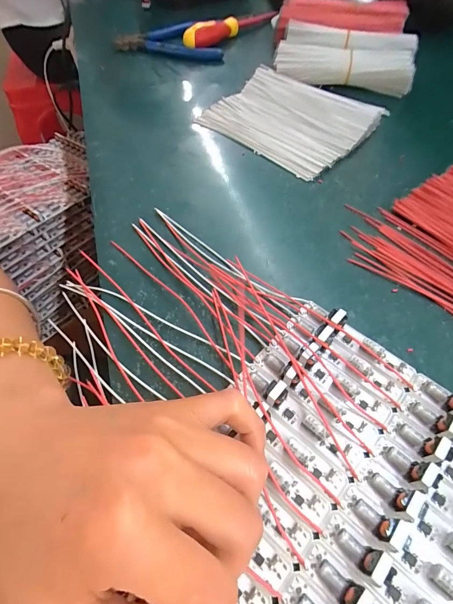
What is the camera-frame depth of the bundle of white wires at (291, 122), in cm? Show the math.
Edge pixels: (195, 121), (388, 112)
Actual size parallel to the image plane ~ 19.9 cm
Size in the image = sqrt((388 - 195)**2 + (121 - 112)**2) = 193 px
Focal length ~ 330 px
Distance = focal length * actual size / size in the image = 330 * 19.9 / 193 = 34.0 cm
